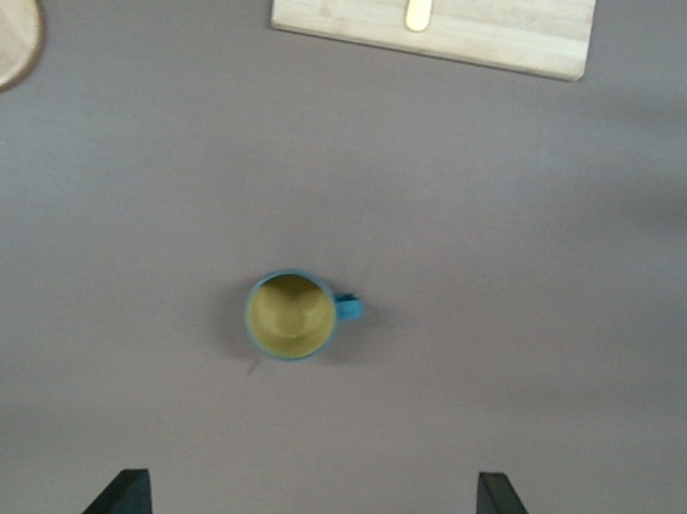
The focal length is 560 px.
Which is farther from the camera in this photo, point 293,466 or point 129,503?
point 293,466

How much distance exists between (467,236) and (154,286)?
338 mm

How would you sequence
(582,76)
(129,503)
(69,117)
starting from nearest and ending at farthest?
(129,503)
(69,117)
(582,76)

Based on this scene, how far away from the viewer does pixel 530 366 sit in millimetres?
615

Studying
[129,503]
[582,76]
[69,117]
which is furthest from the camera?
[582,76]

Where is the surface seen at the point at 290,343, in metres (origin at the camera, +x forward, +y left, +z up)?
(0.525, 0.050, -0.083)

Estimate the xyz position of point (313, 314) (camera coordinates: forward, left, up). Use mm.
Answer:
(537, 29, -57)

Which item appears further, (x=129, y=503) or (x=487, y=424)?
(x=487, y=424)

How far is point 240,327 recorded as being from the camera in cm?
58.8

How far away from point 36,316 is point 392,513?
0.44 m

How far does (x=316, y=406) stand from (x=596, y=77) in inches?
18.58

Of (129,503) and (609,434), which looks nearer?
(129,503)

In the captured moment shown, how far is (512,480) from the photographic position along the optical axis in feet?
2.02

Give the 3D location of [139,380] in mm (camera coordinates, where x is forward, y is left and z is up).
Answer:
(580, 216, -131)

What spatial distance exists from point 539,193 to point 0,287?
1.896ft

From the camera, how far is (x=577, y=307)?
2.029 ft

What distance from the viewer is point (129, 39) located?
572 mm

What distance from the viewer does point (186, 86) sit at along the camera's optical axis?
578mm

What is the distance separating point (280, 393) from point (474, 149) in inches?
13.28

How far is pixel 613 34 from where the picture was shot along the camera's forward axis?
614 mm

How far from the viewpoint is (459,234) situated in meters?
0.61

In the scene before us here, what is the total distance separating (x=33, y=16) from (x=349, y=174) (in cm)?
34.4

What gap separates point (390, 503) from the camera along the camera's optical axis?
60.5 cm
